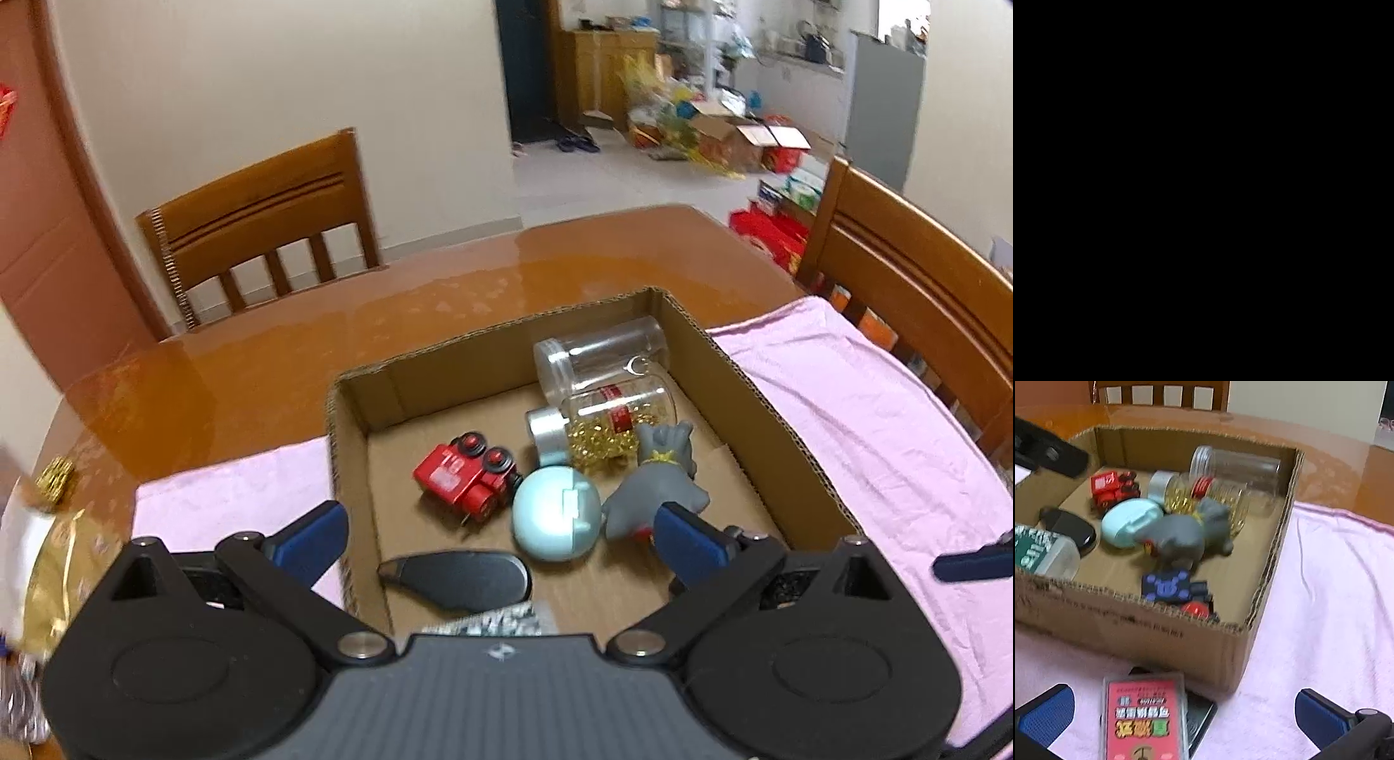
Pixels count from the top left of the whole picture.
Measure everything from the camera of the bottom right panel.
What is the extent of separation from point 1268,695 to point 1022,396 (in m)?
1.89

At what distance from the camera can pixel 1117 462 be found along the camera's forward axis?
416 mm

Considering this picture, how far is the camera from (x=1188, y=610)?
230 millimetres

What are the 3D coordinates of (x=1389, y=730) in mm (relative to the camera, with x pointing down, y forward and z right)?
(42, 76, 51)

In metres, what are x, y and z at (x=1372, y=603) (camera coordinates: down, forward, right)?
(0.027, 0.284, 0.152)

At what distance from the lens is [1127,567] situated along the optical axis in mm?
293

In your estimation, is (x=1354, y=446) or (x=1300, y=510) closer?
(x=1300, y=510)

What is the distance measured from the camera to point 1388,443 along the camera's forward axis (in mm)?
2423

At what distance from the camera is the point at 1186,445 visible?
1.236ft

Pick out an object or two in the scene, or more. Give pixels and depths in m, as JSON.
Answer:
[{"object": "light blue egg-shaped case", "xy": [1130, 523], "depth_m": 0.296}, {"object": "blue toy car", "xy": [1174, 589], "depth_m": 0.240}, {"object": "pink cloth", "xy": [1373, 607], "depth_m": 0.282}, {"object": "red card box", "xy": [1143, 732], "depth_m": 0.192}, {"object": "green-labelled bottle", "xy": [1031, 551], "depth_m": 0.251}, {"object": "cardboard box", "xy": [1123, 612], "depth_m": 0.195}]

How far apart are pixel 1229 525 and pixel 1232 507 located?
0.079 feet

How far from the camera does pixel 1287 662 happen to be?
24.8 centimetres

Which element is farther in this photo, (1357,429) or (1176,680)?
(1357,429)

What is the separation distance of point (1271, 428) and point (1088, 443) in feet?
1.04

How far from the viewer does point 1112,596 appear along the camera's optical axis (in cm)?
18.7

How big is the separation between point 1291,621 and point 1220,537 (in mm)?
91

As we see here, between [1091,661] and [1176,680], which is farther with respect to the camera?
[1091,661]

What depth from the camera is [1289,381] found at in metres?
1.77
